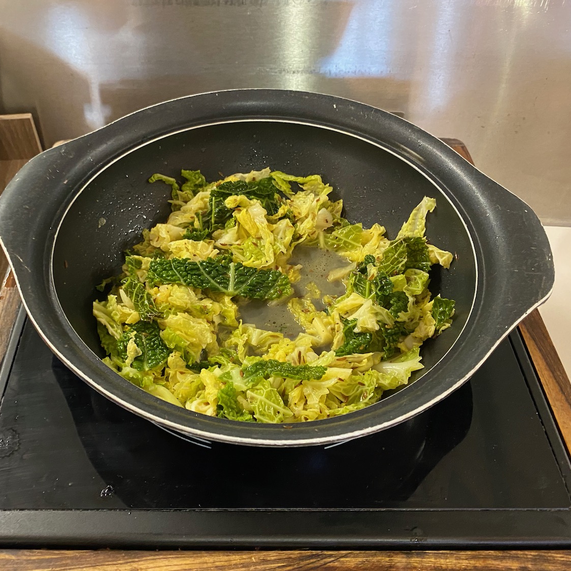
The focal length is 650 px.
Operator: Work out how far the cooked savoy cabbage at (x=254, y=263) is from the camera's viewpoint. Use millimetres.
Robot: Depth: 555 millimetres.
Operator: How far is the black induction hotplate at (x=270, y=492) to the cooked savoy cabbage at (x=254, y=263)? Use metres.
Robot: It comes to 0.204 metres.
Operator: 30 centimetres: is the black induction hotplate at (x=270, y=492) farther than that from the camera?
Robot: yes
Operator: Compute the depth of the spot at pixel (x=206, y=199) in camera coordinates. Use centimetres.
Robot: 57.4 centimetres, roughly.
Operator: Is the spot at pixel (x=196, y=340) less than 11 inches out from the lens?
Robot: no
